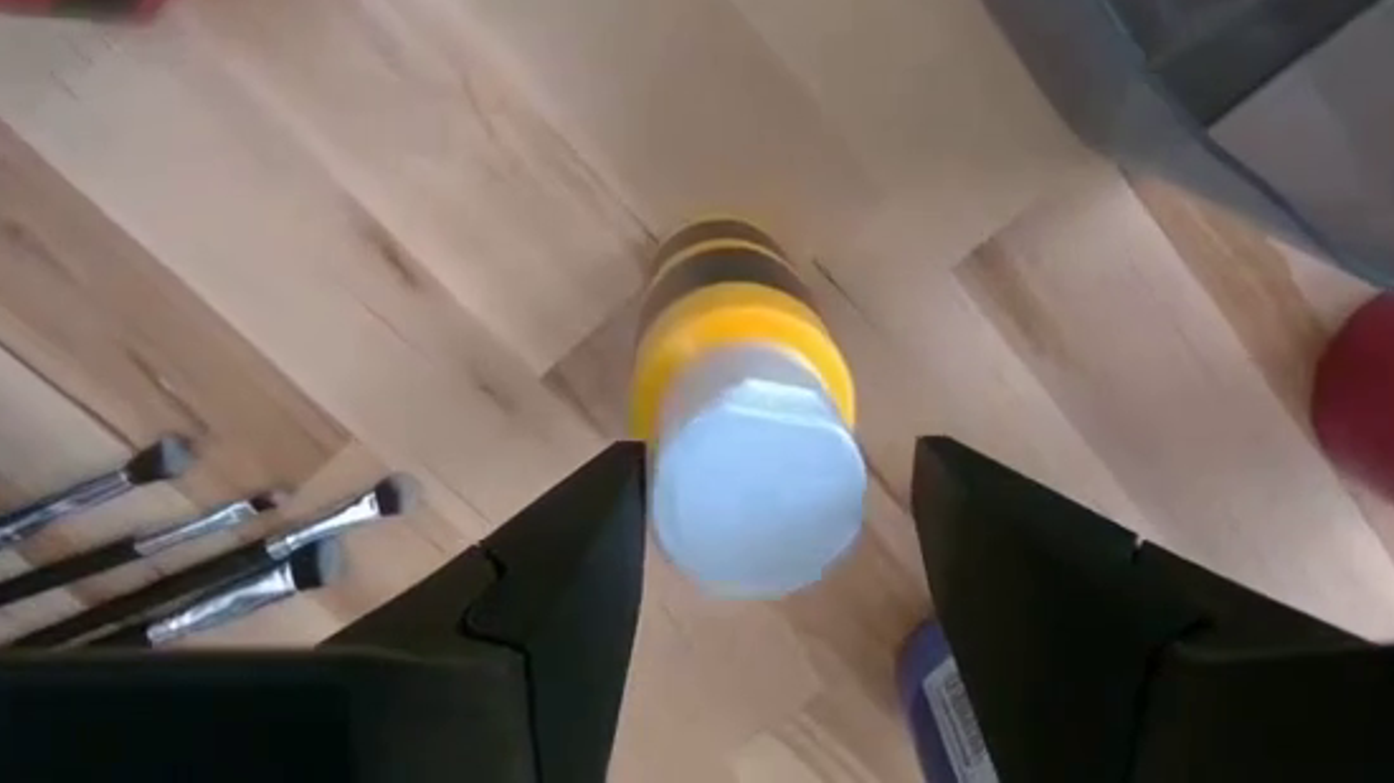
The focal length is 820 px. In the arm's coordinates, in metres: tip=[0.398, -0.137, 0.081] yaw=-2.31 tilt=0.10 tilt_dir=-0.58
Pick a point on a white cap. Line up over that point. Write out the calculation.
White cap: at (751, 467)
Going straight down, the gripper lands at: (796, 467)
Gap right in the image ≈ -0.006 m
Gap up in the image ≈ 0.005 m
Image right, in the arm's axes = (cos(yaw), sin(yaw)) = (cos(-2.31), sin(-2.31)) = (-0.674, -0.739)
Image up, in the arm's axes = (-sin(yaw), cos(yaw)) = (0.739, -0.674)
Move = gap right * image right + gap up * image up = -0.006 * (-0.674, -0.739) + 0.005 * (0.739, -0.674) = (0.008, 0.001) m
Target = tip + move = (0.398, -0.137) + (0.008, 0.001) = (0.406, -0.136) m
Length of the move = sqrt(0.008^2 + 0.001^2) = 0.008 m
Lined up already (within 0.02 m)? 0.008 < 0.02, so yes
